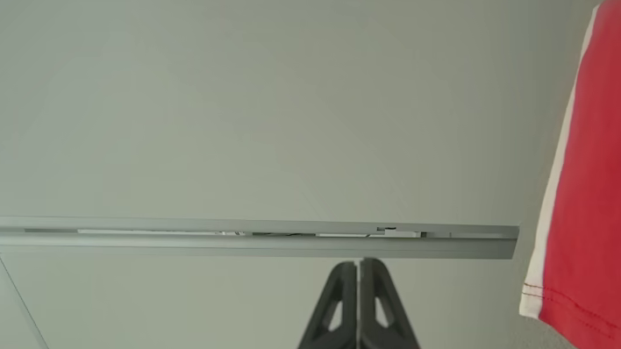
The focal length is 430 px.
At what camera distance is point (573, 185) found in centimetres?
17.9

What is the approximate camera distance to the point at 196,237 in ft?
2.291

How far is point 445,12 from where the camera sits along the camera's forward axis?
527 mm

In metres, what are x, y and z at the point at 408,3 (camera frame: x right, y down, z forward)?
(0.114, -0.199, 0.527)

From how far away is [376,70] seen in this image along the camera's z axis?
1.836 feet

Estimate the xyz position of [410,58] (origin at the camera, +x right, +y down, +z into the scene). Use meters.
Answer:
(0.123, -0.143, 0.550)

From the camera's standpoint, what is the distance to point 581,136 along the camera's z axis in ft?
0.591

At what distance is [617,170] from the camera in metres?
0.153

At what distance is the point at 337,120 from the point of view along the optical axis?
59.1 cm

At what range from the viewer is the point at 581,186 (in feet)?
0.571

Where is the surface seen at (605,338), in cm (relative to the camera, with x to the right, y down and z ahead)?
(11.3, 6.2, 15.0)

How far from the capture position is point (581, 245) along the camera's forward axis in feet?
0.555
